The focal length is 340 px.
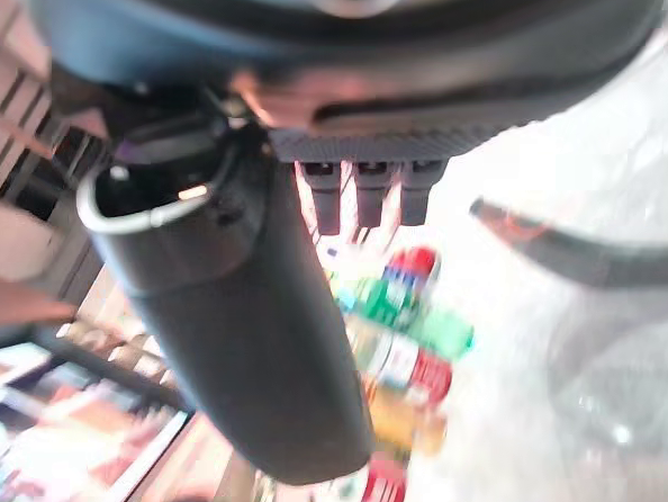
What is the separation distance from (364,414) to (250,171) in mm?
86

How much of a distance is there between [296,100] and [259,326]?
3.7 centimetres

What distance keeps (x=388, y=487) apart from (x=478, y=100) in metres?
0.41

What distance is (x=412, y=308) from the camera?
1.407 ft

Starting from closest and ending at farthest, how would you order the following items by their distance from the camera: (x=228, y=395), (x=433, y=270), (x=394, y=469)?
(x=228, y=395) → (x=394, y=469) → (x=433, y=270)

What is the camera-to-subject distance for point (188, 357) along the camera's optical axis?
0.190ft

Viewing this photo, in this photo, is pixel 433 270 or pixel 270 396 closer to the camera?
pixel 270 396

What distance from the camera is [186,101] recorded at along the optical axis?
0.05 meters

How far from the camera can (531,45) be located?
42 mm

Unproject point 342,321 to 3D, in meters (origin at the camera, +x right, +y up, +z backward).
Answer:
(0.002, -0.017, -0.084)

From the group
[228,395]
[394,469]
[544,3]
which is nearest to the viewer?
[544,3]

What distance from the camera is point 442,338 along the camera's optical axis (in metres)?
0.41

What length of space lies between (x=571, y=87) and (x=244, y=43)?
4.4 cm

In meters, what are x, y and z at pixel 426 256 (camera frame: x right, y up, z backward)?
(0.154, -0.008, -0.559)

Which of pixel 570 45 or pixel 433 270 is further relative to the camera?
pixel 433 270

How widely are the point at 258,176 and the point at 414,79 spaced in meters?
0.03

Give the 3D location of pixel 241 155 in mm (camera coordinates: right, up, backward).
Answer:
(-13, 14, -48)

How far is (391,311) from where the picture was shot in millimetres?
419

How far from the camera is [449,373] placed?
0.38 metres

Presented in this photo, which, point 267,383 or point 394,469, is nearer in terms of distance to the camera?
point 267,383

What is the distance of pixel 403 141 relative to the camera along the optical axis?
6.3 cm

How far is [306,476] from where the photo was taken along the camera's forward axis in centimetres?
9.3
